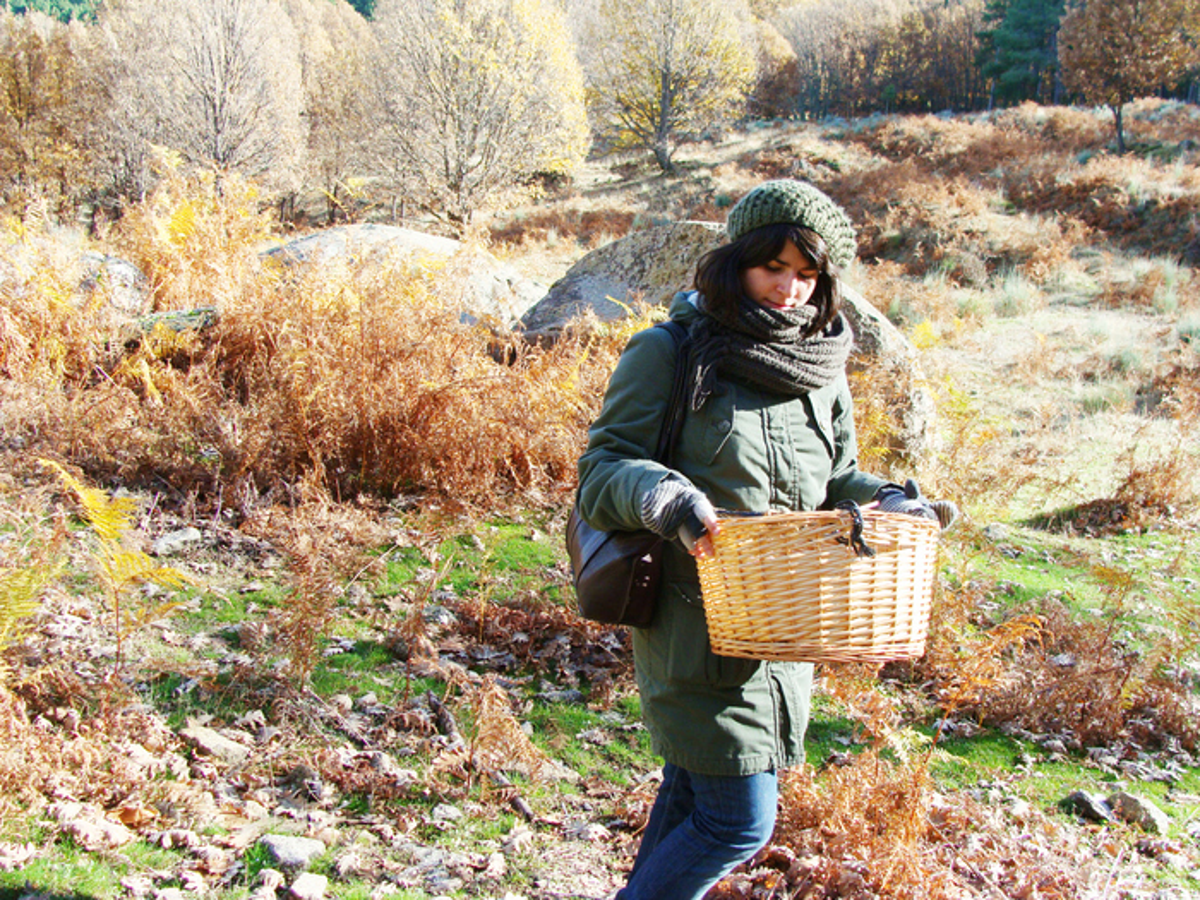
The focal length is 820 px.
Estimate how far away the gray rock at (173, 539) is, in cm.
442.2
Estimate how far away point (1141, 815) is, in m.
3.28
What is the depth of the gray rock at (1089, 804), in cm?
334.0
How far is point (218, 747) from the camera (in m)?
2.92
